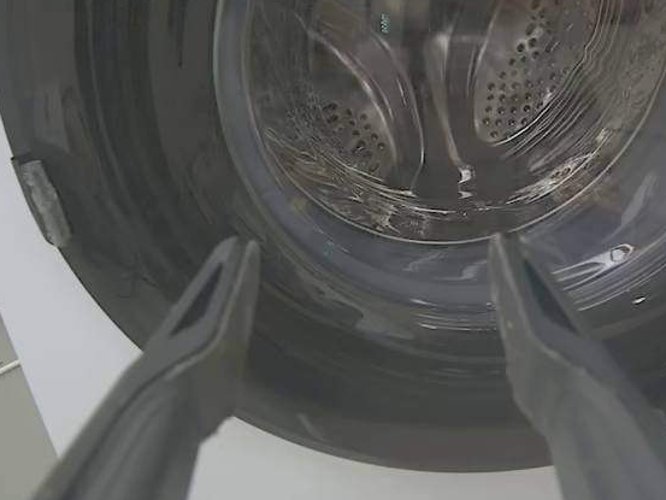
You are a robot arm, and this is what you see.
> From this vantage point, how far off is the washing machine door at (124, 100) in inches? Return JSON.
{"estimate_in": 11.6}
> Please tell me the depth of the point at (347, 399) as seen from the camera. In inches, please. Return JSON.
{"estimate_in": 15.0}
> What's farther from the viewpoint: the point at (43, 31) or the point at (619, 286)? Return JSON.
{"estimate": "point at (619, 286)"}
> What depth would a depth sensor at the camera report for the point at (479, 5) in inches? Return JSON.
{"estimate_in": 13.3}
